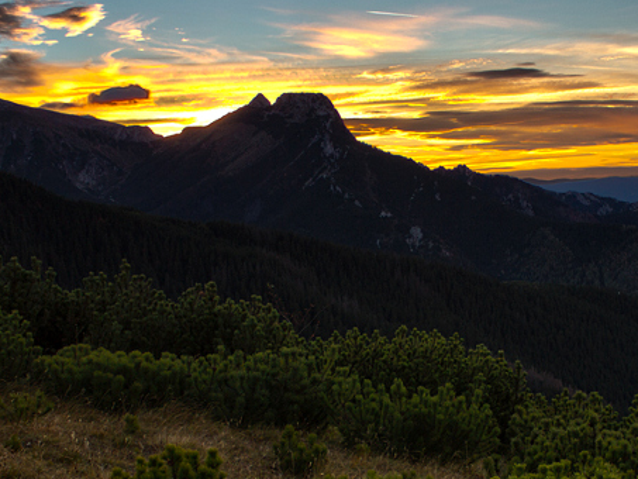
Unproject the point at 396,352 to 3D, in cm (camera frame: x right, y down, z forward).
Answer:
(153, 220, 1297)

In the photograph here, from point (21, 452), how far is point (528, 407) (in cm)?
724

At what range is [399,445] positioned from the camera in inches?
375

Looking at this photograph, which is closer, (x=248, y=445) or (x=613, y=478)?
(x=613, y=478)

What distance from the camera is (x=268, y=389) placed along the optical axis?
33.2 feet

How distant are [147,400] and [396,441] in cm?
370

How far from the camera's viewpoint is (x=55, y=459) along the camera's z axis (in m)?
7.22

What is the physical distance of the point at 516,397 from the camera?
42.1 ft

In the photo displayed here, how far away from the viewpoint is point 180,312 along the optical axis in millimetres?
14120

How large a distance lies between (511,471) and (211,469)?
2.57m

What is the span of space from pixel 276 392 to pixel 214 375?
100 centimetres

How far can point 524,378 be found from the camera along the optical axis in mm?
13674

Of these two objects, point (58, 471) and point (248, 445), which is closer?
point (58, 471)

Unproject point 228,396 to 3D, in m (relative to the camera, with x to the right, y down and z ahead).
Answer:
(-1.23, 2.28, 10.07)

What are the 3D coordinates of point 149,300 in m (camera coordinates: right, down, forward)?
(-3.18, 1.25, 14.10)

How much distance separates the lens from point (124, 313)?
13.7 metres

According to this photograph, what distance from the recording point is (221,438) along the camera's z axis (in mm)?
9028

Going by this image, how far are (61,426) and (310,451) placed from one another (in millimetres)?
2897

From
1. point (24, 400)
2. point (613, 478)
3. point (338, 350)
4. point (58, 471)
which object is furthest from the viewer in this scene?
point (338, 350)

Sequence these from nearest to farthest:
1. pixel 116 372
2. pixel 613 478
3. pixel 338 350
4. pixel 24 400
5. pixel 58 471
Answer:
pixel 613 478 → pixel 58 471 → pixel 24 400 → pixel 116 372 → pixel 338 350

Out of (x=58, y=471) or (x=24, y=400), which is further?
(x=24, y=400)

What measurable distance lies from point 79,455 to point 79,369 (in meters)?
2.73

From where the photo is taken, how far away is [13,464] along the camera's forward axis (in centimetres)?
668
